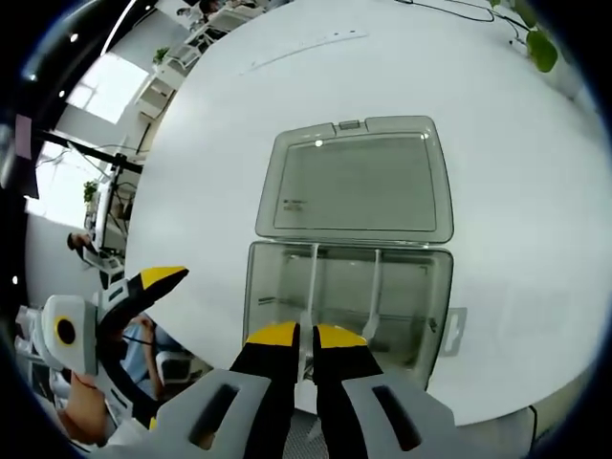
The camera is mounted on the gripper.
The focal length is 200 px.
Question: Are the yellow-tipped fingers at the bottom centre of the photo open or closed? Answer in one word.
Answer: Closed

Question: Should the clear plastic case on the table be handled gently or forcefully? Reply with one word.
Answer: Gently

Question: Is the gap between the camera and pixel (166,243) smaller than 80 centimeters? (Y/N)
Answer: Y

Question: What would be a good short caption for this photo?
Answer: Gripper reaching into an open clear plastic case

